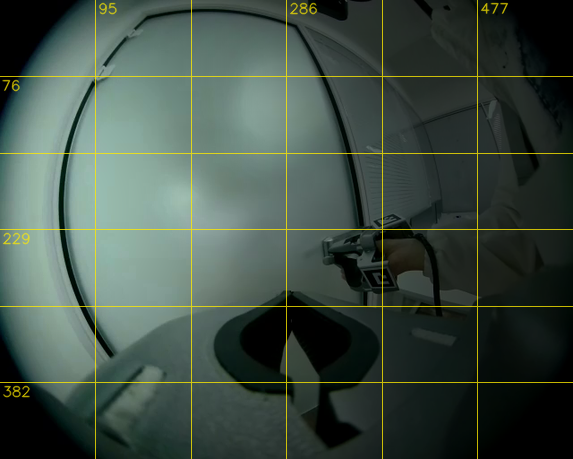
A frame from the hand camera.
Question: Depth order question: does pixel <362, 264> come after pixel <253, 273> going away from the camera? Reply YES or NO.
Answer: NO

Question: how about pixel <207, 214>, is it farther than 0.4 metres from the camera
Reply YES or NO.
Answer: NO

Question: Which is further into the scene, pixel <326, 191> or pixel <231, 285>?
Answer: pixel <326, 191>

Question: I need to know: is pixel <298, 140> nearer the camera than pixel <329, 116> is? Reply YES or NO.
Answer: YES

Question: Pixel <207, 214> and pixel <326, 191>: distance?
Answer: 0.322 metres

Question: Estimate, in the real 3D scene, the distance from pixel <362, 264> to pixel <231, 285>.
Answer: 0.266 metres

